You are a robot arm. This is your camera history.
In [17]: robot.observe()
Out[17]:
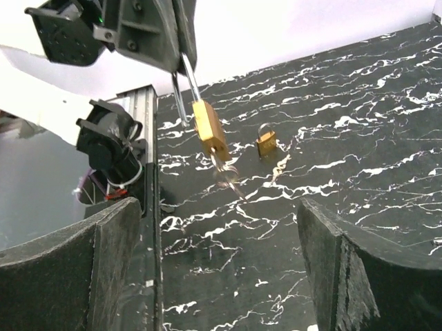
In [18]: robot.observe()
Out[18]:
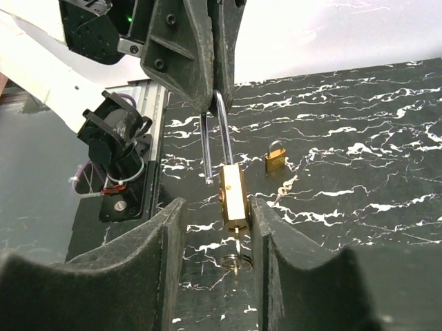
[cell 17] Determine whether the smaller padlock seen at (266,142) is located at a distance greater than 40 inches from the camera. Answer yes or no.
No.
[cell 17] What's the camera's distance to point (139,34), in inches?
Point (139,34) sits about 9.3 inches away.
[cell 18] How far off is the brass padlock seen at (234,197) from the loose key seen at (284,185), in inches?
It comes to 14.5 inches.
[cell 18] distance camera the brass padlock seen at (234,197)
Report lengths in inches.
Roughly 5.0 inches.
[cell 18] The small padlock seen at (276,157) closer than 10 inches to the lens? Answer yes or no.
No.
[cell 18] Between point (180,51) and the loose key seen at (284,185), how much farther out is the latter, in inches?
About 11.7 inches further away.
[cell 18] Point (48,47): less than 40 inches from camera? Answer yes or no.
Yes.
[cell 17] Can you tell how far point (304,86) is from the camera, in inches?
It's roughly 25.1 inches from the lens.
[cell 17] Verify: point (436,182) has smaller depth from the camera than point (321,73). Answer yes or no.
Yes.
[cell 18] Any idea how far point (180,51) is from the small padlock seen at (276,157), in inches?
They're about 13.0 inches apart.
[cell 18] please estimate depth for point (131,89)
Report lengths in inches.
About 29.4 inches from the camera.
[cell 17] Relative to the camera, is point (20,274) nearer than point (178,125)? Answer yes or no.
Yes.
